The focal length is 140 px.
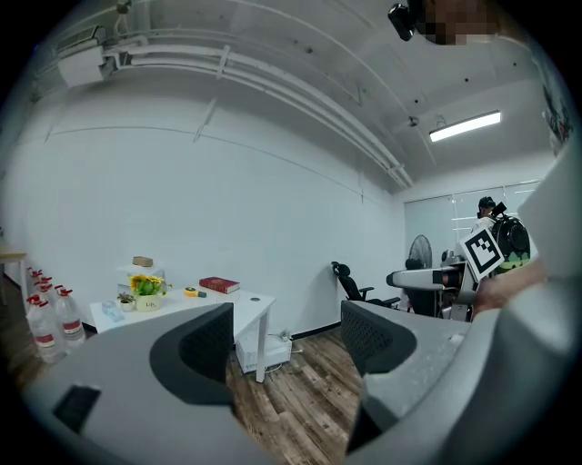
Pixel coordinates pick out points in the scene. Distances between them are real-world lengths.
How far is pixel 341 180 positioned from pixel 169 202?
6.950 feet

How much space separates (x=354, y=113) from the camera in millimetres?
1738

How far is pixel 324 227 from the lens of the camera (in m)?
1.72

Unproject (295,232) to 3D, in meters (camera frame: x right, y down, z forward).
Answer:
(0.032, -0.017, 1.522)

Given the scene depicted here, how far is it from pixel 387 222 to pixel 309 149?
7.105 feet

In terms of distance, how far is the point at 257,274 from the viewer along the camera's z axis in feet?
4.31

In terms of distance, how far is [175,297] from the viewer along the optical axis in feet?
2.12

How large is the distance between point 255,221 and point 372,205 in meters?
2.09

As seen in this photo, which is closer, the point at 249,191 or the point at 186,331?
the point at 186,331

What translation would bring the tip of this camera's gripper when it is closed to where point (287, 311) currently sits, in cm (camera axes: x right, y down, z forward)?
(-5.8, 83.4, 134.1)

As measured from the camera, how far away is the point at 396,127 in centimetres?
177.3

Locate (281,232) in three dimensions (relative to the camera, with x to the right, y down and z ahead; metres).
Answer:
(-0.113, -0.017, 1.447)

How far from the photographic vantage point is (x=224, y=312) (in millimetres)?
73

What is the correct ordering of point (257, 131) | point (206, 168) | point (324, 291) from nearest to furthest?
point (206, 168) → point (257, 131) → point (324, 291)

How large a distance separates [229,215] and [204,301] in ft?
2.56

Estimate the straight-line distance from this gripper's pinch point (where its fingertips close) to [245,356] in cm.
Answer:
126.1

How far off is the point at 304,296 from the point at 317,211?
1056 millimetres

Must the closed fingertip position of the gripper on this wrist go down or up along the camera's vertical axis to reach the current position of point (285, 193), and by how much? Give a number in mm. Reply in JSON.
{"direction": "up", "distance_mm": 495}

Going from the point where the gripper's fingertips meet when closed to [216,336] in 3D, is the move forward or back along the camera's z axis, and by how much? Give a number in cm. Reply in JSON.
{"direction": "back", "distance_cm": 4.7}

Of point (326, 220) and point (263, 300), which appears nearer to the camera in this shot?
point (263, 300)

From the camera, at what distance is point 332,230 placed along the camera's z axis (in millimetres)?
1784

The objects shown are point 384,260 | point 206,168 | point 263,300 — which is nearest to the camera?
point 263,300

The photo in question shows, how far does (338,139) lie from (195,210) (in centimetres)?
231.0

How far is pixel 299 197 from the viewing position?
5.136ft

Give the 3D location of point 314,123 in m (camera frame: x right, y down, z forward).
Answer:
(0.332, -1.662, 1.746)

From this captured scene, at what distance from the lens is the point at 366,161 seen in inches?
90.95

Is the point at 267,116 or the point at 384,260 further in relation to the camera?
the point at 384,260
